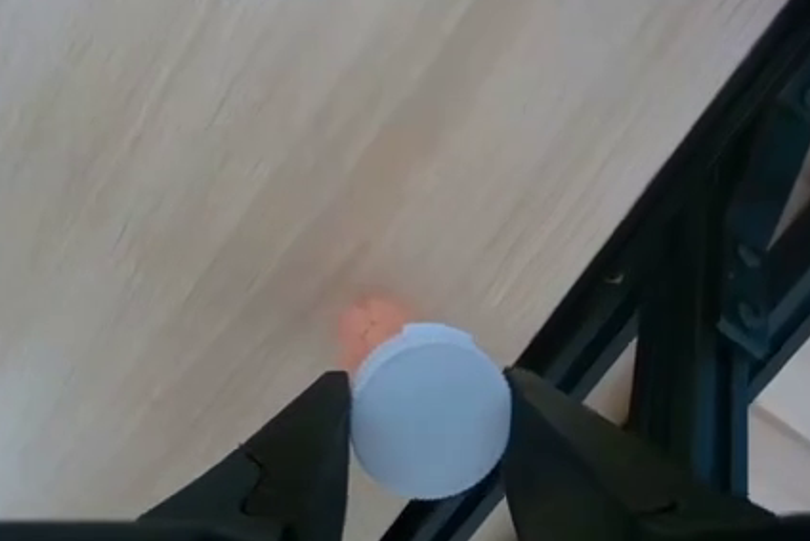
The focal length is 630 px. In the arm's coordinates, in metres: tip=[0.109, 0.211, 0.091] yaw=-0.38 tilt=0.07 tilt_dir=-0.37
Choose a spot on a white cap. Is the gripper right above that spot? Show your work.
White cap: at (432, 392)
Where the gripper would land: (421, 399)
Error right in the picture: about 0.000 m
Error up in the picture: about 0.008 m
Picture right, in the arm's axes = (cos(yaw), sin(yaw)) = (cos(-0.38), sin(-0.38)) = (0.929, -0.371)
Picture up, in the arm's axes = (-sin(yaw), cos(yaw)) = (0.371, 0.929)
Move = error right * picture right + error up * picture up = 0.000 * (0.929, -0.371) + 0.008 * (0.371, 0.929) = (0.003, 0.007) m
Goal = tip + move = (0.109, 0.211) + (0.003, 0.007) = (0.112, 0.218) m
Length of the move = sqrt(0.003^2 + 0.007^2) = 0.008 m
Lined up (within 0.02 m)? 0.008 < 0.02, so yes
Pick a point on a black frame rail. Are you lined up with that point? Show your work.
Black frame rail: at (721, 291)
Where the gripper would land: (421, 399)
Error right in the picture: about 0.087 m
Error up in the picture: about 0.000 m
Picture right, in the arm's axes = (cos(yaw), sin(yaw)) = (cos(-0.38), sin(-0.38)) = (0.929, -0.371)
Picture up, in the arm's axes = (-sin(yaw), cos(yaw)) = (0.371, 0.929)
Move = error right * picture right + error up * picture up = 0.087 * (0.929, -0.371) + 0.000 * (0.371, 0.929) = (0.081, -0.032) m
Goal = tip + move = (0.109, 0.211) + (0.081, -0.032) = (0.190, 0.179) m
Length of the move = sqrt(0.081^2 + (-0.032)^2) = 0.087 m
Lined up (within 0.02 m)? 0.087 >= 0.02, so no
